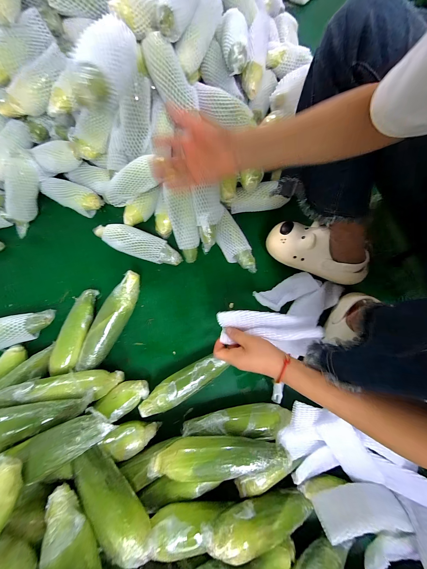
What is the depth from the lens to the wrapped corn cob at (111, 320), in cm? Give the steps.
Edges: (137, 274), (81, 370)
Actual size across the line of sight ~ 27.7 cm
Size in the image = sqrt((137 - 81)**2 + (370 - 274)**2) = 111 px
Focal length ~ 200 px
Distance = focal length * actual size / size in the image = 200 * 27.7 / 111 = 49.9 cm
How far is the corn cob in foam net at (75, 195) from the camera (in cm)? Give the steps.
Edges: (41, 180), (100, 208)
Actual size across the line of sight ~ 20.6 cm
Size in the image = sqrt((100 - 41)**2 + (208 - 180)**2) = 65 px
Distance = focal length * actual size / size in the image = 200 * 20.6 / 65 = 63.4 cm
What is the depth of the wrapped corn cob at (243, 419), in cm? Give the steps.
Edges: (186, 420), (287, 424)
Actual size across the line of sight ~ 21.6 cm
Size in the image = sqrt((287 - 186)**2 + (424 - 420)**2) = 101 px
Distance = focal length * actual size / size in the image = 200 * 21.6 / 101 = 42.8 cm
